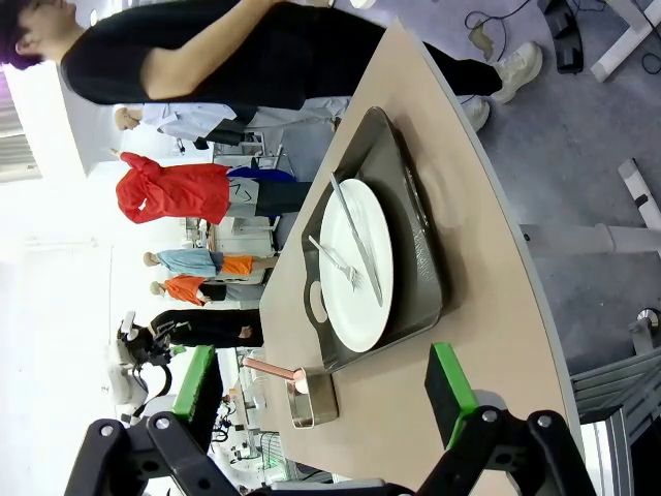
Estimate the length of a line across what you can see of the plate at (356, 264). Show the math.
Physical size ≈ 25.2 cm
Opposite edges: (346, 180), (365, 351)
Size in the image = √((365 − 346)² + (351 − 180)²) = 172 px
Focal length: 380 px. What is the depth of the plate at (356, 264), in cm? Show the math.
Depth = focal length × physical size ÷ size in the image = 380 × 25.2 ÷ 172 = 55.7 cm
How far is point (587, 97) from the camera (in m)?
0.94
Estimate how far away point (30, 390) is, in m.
3.08
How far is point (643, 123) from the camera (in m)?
0.76
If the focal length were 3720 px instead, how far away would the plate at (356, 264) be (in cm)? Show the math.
Depth = focal length × physical size ÷ size in the image = 3720 × 25.2 ÷ 172 = 545.0 cm
